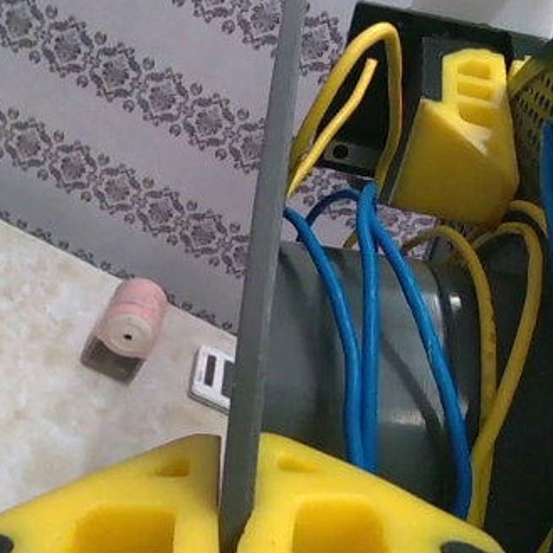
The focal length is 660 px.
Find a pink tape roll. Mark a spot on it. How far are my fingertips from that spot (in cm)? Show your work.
Where the fingertips would meet: at (224, 468), depth ≈ 9.4 cm
Pink tape roll: at (131, 323), depth ≈ 61.9 cm
Forward = object depth - fingertip depth = 61.9 - 9.4 = 52.5 cm
Right of the fingertips ≈ -8.2 cm
Down from the fingertips ≈ 5.5 cm
Total distance = √(forward² + right² + down²) = √(52.5² + (-8.2)² + 5.5²) = 53.4 cm
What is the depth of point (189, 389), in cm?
69.8
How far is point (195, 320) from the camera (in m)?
0.80
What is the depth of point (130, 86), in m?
0.75
